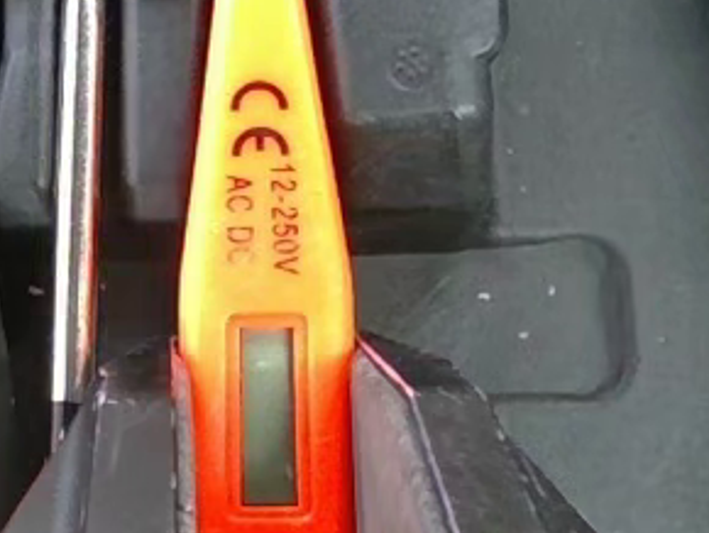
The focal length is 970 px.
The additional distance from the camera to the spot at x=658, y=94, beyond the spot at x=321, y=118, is 2.3 centimeters.
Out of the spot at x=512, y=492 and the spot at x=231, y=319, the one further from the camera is the spot at x=231, y=319.
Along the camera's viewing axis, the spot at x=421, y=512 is 7.1 centimeters out.
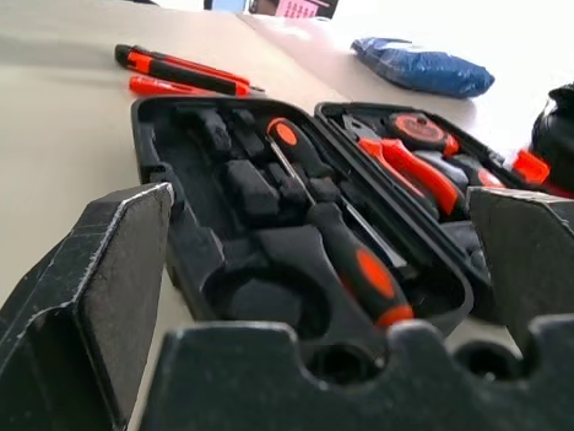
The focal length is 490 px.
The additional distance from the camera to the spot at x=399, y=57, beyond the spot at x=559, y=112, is 11.9 centimeters.
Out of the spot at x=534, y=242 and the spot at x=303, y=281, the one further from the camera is the spot at x=303, y=281.
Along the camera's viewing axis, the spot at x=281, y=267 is 23.5 centimeters out.
